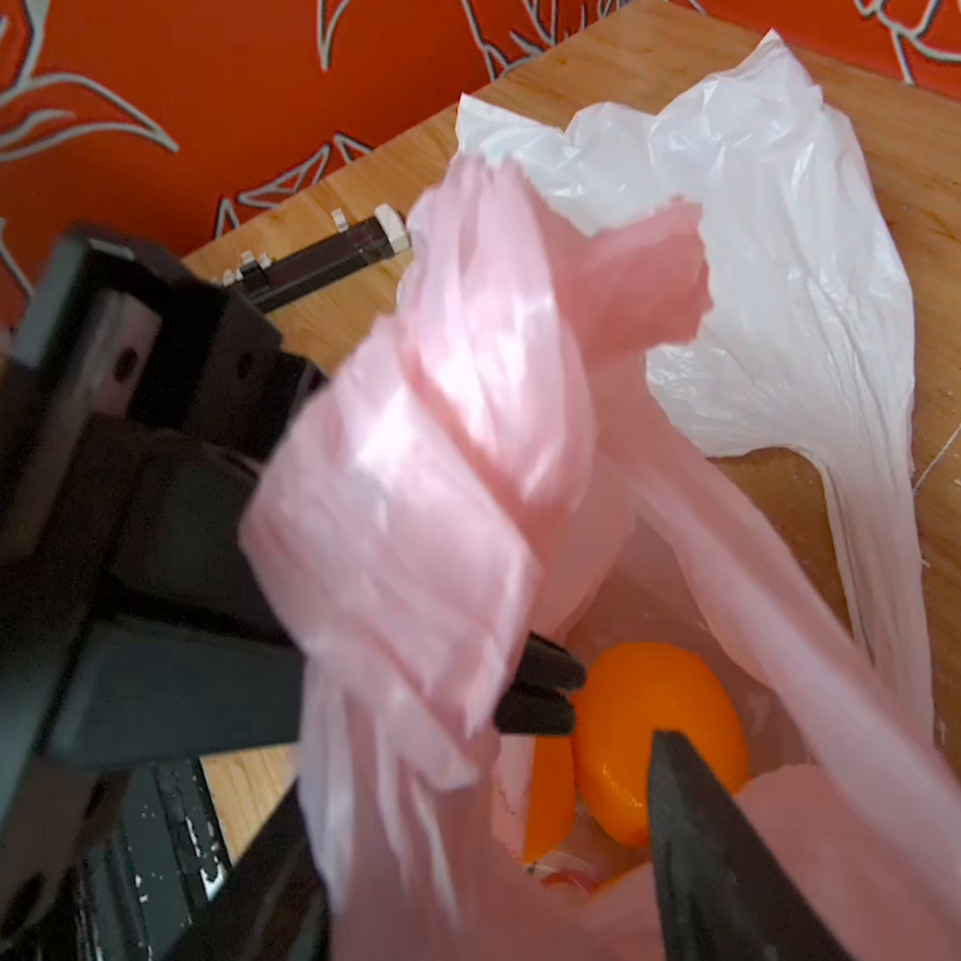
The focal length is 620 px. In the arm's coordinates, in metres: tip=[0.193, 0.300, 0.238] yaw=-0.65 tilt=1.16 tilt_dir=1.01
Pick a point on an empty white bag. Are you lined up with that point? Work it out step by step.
Empty white bag: pixel (770, 260)
Going straight down, the gripper lands at: (615, 894)
Gap right in the picture ≈ 0.132 m
Gap up in the picture ≈ 0.299 m
Picture right, in the arm's axes = (cos(yaw), sin(yaw)) = (cos(-0.65), sin(-0.65)) = (0.796, -0.605)
Picture up, in the arm's axes = (-sin(yaw), cos(yaw)) = (0.605, 0.796)
Move = gap right × picture right + gap up × picture up = 0.132 × (0.796, -0.605) + 0.299 × (0.605, 0.796) = (0.286, 0.158) m
Goal = tip + move = (0.193, 0.300) + (0.286, 0.158) = (0.479, 0.458) m
Length of the move = √(0.286² + 0.158²) = 0.327 m
Lined up (within 0.02 m)? 0.327 ≥ 0.02, so no
